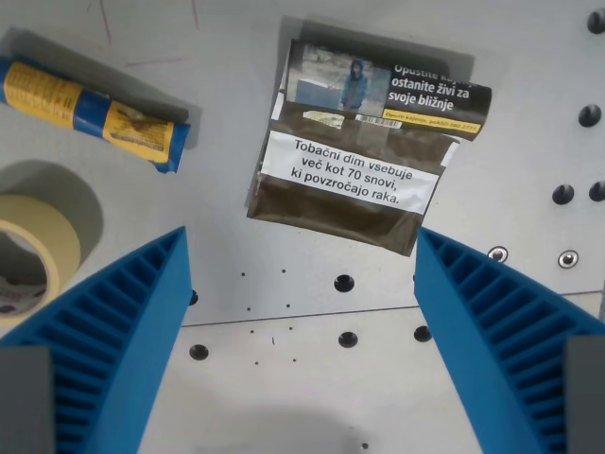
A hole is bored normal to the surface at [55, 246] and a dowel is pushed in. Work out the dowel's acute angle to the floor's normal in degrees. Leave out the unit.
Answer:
88
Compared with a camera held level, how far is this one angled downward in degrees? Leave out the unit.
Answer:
66
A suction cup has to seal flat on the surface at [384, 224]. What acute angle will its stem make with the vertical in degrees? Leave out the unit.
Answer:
7
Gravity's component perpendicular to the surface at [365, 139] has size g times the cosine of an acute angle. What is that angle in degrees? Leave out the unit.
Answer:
20
